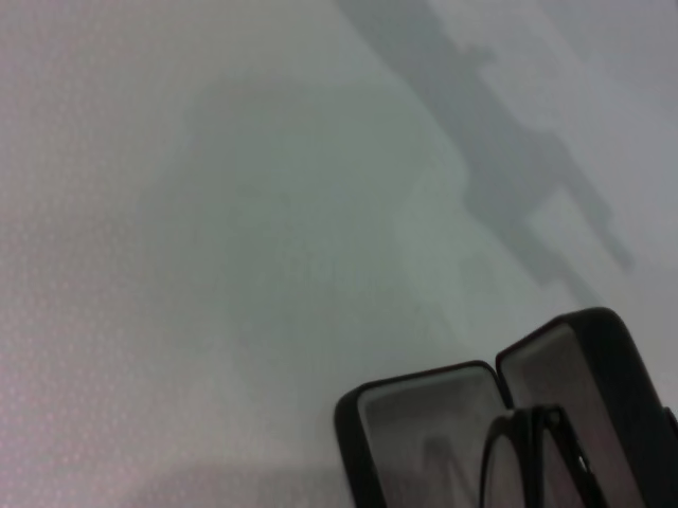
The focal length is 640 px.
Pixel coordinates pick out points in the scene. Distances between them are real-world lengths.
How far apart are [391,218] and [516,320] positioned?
0.074m

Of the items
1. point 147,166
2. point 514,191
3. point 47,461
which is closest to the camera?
point 47,461

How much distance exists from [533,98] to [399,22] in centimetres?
9.9

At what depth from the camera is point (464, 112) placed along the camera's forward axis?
34.5cm

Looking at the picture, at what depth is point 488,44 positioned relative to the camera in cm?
38.7

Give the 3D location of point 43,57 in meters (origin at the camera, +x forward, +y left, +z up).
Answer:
(0.223, 0.104, 0.069)

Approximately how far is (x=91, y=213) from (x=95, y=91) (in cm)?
4.9

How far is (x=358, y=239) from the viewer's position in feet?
0.873

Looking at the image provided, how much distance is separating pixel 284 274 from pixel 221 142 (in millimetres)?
58

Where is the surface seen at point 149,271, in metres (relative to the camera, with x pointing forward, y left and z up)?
(0.212, 0.065, -0.005)

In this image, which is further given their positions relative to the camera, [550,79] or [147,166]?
[550,79]

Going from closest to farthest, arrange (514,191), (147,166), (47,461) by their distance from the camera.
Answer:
(47,461) < (147,166) < (514,191)

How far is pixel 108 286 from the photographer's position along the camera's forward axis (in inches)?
7.97

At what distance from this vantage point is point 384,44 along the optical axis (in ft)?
1.088

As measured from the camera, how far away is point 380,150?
0.973 feet

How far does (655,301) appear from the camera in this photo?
1.185ft

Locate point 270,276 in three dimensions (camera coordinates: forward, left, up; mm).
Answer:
(236, 28, -8)

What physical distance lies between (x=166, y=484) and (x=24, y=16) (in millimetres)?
166

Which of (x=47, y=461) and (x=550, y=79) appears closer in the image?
(x=47, y=461)

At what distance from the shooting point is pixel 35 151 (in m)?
0.208

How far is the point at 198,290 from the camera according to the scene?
0.715ft

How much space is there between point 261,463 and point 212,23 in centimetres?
18.0

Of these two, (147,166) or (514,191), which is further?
(514,191)
